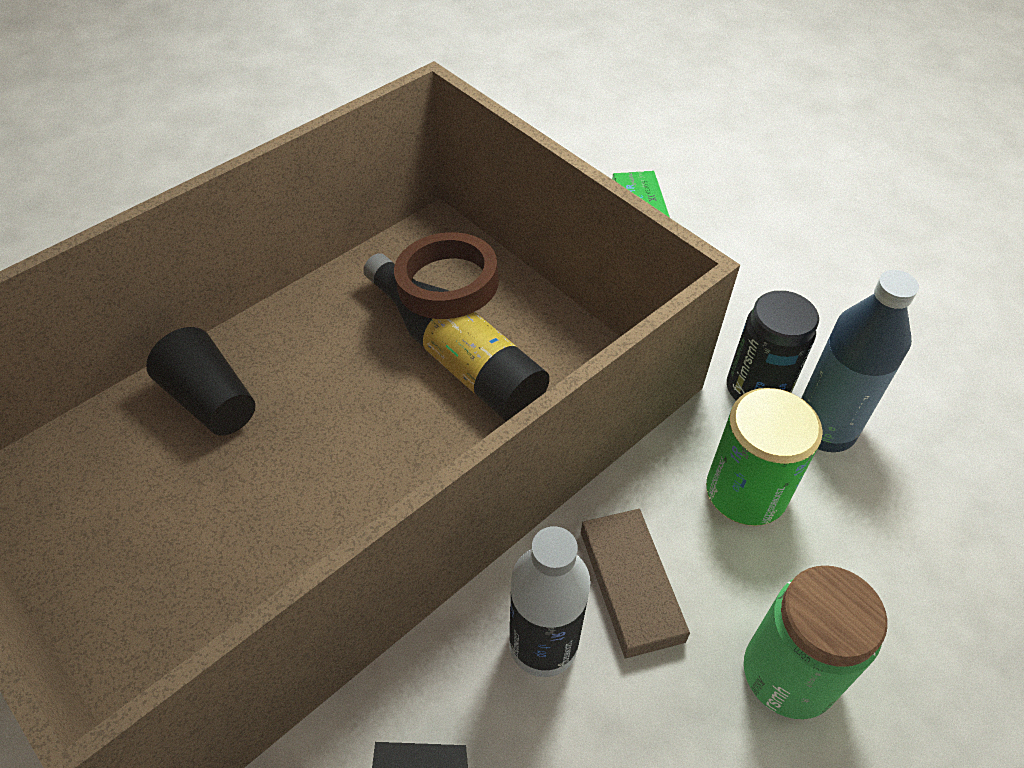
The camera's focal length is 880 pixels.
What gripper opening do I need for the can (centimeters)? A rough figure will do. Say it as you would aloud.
Seven centimetres
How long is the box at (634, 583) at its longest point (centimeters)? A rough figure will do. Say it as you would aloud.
Twelve centimetres
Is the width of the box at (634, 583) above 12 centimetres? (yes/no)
No
